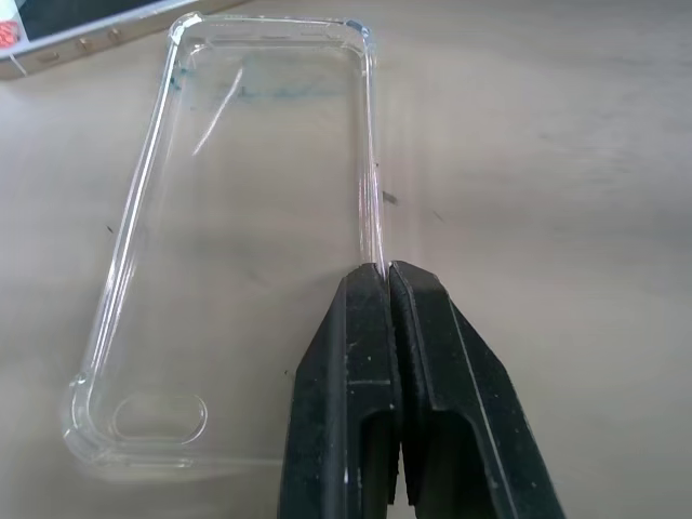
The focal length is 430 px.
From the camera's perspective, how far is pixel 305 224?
108 millimetres

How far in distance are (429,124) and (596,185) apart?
0.155 ft

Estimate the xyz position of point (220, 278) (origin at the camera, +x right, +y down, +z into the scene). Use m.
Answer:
(-0.030, 0.004, 0.102)

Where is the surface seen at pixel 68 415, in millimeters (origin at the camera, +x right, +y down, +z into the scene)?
(-59, 33, 89)

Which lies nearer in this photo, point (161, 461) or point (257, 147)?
point (161, 461)

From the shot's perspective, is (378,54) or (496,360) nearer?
(496,360)

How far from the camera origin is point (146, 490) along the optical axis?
3.25 inches

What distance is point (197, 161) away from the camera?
115 millimetres

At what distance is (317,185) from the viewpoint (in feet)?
0.370

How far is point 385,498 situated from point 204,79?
0.119 m

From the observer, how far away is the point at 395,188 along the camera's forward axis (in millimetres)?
112

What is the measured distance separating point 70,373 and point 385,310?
72 mm

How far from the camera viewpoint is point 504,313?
3.84 inches

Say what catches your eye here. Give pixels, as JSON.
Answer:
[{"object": "clear plastic phone case", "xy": [237, 248]}]

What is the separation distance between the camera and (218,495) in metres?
0.081

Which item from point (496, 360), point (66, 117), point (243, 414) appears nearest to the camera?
point (496, 360)

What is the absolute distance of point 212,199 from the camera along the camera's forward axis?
111 millimetres

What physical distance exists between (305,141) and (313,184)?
1.4 cm
